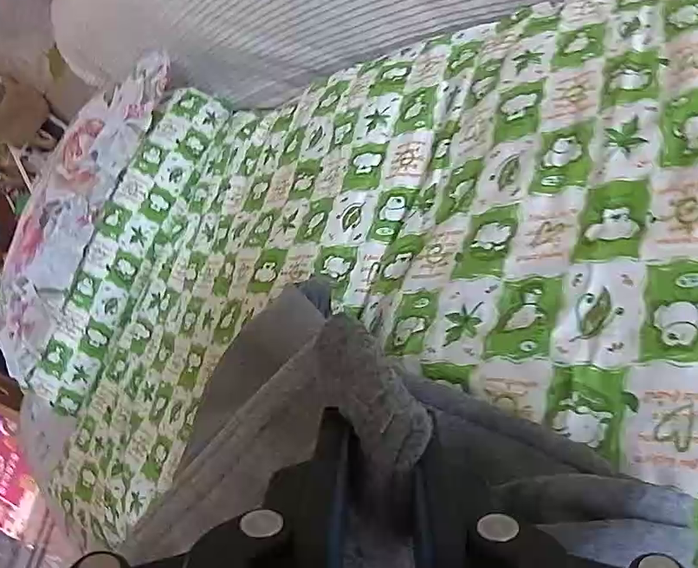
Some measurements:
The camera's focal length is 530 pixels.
Can you tell if the floral cover at (77, 197) is closer to the camera than the spot at pixel (517, 225)? (Y/N)
N
